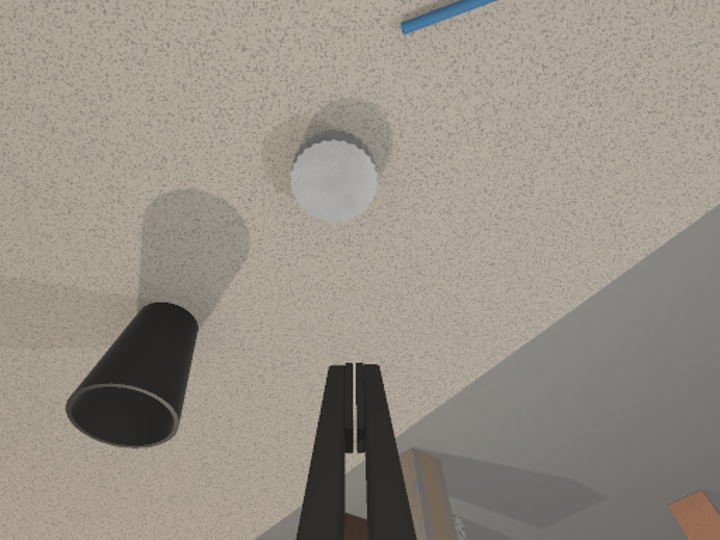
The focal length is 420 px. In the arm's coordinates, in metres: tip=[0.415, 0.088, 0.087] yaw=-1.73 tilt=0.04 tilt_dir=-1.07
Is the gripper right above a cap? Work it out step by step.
Cap: at (333, 176)
Spot straight below the gripper: (344, 178)
Gap right in the image ~ -0.007 m
Gap up in the image ~ 0.002 m
Image right, in the arm's axes = (cos(yaw), sin(yaw)) = (cos(-1.73), sin(-1.73)) = (-0.159, -0.987)
Image up, in the arm's axes = (-sin(yaw), cos(yaw)) = (0.987, -0.159)
Move = gap right * image right + gap up * image up = -0.007 * (-0.159, -0.987) + 0.002 * (0.987, -0.159) = (0.003, 0.007) m
Target = tip + move = (0.415, 0.088) + (0.003, 0.007) = (0.418, 0.095) m
Length of the move = sqrt(0.003**2 + 0.007**2) = 0.008 m
Lined up (within 0.02 m)? 0.008 < 0.02, so yes
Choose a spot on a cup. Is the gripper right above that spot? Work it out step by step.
Cup: at (142, 367)
Spot straight below the gripper: (344, 178)
Gap right in the image ~ -0.135 m
Gap up in the image ~ -0.106 m
Image right, in the arm's axes = (cos(yaw), sin(yaw)) = (cos(-1.73), sin(-1.73)) = (-0.159, -0.987)
Image up, in the arm's axes = (-sin(yaw), cos(yaw)) = (0.987, -0.159)
Move = gap right * image right + gap up * image up = -0.135 * (-0.159, -0.987) + (-0.106) * (0.987, -0.159) = (-0.083, 0.150) m
Target = tip + move = (0.415, 0.088) + (-0.083, 0.150) = (0.332, 0.238) m
Length of the move = sqrt((-0.083)**2 + 0.150**2) = 0.171 m
Lined up (within 0.02 m)? 0.171 >= 0.02, so no
